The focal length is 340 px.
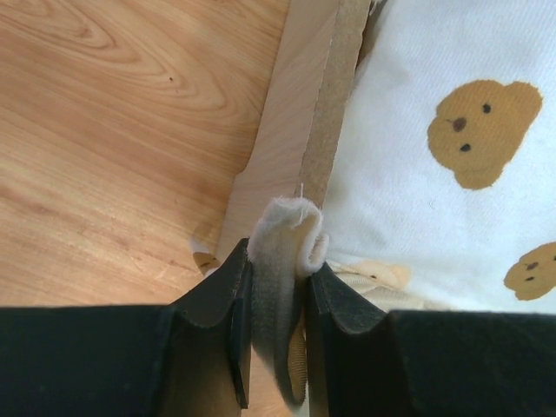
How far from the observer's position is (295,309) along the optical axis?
0.108 meters

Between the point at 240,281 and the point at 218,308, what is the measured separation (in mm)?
22

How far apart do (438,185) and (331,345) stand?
90 mm

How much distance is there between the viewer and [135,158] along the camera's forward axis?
24.2 cm

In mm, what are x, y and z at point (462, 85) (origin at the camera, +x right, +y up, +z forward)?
(67, 47, 125)

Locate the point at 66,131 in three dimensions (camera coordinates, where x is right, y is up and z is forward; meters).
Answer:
(-0.147, 0.054, 0.227)

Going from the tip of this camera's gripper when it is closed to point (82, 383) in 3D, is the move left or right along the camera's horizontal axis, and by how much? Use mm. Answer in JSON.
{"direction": "left", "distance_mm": 17}

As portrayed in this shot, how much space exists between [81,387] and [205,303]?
0.175ft

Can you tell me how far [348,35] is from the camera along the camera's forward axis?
125 mm

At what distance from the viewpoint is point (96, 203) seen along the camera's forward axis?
234 millimetres

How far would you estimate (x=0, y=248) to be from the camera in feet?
0.711

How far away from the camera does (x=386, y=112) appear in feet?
0.442

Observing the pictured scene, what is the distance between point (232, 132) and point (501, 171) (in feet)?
0.620

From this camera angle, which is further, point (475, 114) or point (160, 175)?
point (160, 175)

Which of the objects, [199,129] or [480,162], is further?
[199,129]

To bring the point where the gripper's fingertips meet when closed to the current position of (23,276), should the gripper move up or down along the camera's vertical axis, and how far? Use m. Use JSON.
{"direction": "down", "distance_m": 0.024}

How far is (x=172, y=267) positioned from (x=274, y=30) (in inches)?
7.99

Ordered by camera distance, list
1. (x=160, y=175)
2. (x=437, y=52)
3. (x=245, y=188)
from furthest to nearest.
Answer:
(x=160, y=175) > (x=245, y=188) > (x=437, y=52)

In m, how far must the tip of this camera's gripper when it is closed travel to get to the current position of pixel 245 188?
0.083

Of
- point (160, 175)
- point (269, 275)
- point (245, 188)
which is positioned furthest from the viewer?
point (160, 175)

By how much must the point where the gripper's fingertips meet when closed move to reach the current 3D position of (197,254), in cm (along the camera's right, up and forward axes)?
(-6.4, -1.4, 10.7)

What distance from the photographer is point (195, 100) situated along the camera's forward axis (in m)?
0.254

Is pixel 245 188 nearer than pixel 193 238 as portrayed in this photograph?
Yes

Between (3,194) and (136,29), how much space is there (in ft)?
0.469

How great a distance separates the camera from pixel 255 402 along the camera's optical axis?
27.2cm

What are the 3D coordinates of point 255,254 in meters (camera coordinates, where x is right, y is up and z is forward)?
(-0.009, -0.014, 0.108)

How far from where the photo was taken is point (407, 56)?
13.3 cm
